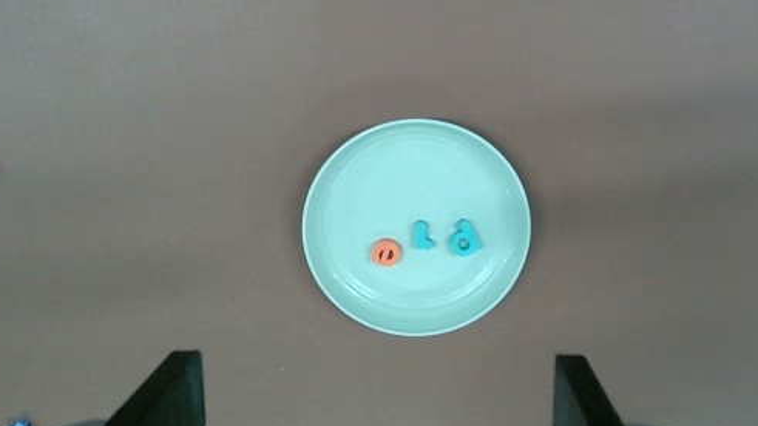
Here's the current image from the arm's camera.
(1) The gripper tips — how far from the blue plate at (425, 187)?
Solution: approx. 370 millimetres
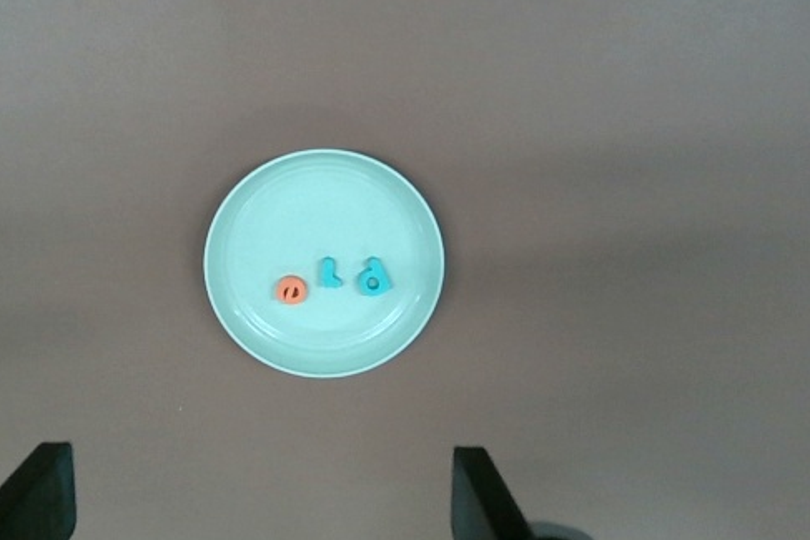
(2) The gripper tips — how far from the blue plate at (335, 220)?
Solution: approx. 387 millimetres
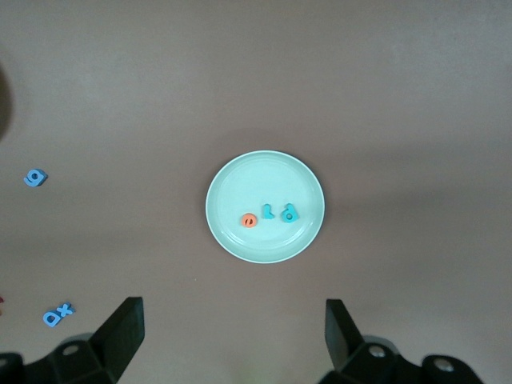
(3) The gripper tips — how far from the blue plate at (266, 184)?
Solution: approx. 371 millimetres
